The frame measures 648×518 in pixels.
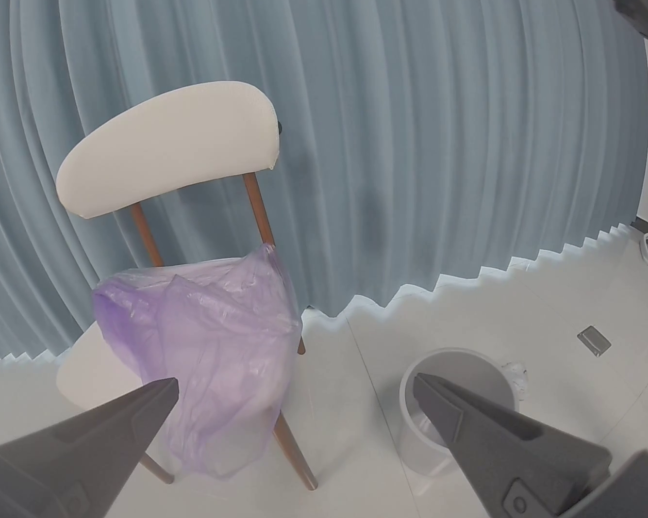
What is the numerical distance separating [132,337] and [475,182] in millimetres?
1011

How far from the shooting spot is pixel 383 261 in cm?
81.4

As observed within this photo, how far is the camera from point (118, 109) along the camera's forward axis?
0.473 meters

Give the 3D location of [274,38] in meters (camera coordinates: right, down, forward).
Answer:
(-0.104, -0.539, 0.480)

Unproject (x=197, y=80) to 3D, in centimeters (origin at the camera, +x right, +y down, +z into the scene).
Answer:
(-31.1, -46.1, 50.5)

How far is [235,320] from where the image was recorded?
290 mm

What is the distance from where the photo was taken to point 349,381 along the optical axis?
2.339 ft

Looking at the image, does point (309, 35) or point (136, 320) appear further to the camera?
point (309, 35)

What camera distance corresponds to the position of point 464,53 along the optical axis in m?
0.578

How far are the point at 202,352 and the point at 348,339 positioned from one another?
67.2 centimetres

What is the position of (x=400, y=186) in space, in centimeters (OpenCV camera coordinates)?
(24.1, -22.2, 75.9)

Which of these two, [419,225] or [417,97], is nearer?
[417,97]

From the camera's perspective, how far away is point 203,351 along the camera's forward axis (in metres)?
0.253

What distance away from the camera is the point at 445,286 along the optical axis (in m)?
1.037

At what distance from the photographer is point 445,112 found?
0.634 metres

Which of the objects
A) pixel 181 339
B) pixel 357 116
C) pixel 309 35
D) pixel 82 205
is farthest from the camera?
pixel 357 116

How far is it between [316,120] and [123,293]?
563mm

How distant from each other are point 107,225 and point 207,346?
2.048 ft

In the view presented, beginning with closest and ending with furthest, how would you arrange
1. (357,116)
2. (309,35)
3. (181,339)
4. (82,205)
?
(181,339) < (82,205) < (309,35) < (357,116)

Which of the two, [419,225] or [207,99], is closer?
[207,99]

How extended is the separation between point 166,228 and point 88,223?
25.2 cm

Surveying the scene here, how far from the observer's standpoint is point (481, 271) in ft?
3.426

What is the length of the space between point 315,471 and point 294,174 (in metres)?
0.758
